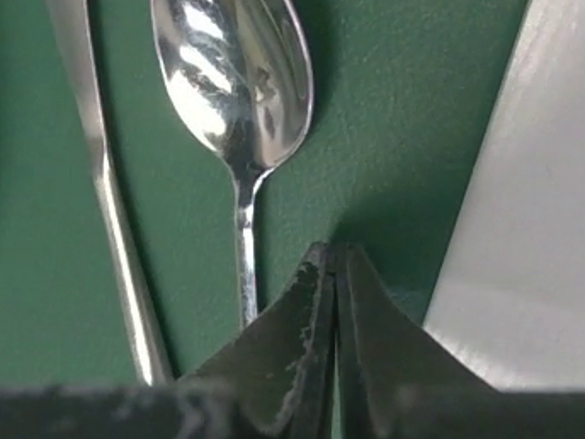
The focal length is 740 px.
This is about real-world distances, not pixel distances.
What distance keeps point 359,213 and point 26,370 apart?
12.0cm

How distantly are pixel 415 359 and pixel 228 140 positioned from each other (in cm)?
7.5

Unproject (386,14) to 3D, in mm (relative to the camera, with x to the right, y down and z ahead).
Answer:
(17, -39, 134)

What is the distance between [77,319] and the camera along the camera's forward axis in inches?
7.85

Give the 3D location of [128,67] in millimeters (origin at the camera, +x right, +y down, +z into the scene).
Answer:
(-37, -35, 164)

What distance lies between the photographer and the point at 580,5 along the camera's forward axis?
0.387 ft

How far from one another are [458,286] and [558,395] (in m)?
0.113

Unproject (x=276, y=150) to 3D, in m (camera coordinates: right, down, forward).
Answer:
(-0.004, -0.014, 0.147)

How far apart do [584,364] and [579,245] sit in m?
0.024

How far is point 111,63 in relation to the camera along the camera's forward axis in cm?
16.6

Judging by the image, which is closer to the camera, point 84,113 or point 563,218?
point 563,218

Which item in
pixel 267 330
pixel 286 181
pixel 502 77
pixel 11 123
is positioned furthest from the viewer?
pixel 11 123

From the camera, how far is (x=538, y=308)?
13.9cm

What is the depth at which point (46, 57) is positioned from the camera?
175 millimetres

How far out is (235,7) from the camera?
135 mm

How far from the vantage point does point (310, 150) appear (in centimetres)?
15.1

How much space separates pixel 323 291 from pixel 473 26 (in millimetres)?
55

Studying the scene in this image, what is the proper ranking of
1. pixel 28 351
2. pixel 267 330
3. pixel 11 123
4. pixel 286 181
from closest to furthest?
1. pixel 267 330
2. pixel 286 181
3. pixel 11 123
4. pixel 28 351

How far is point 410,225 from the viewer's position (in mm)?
146

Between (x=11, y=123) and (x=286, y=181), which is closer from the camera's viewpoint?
(x=286, y=181)

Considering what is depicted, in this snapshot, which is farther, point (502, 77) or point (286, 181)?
point (286, 181)

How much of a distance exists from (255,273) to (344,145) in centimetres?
3.7

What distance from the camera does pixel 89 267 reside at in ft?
0.626
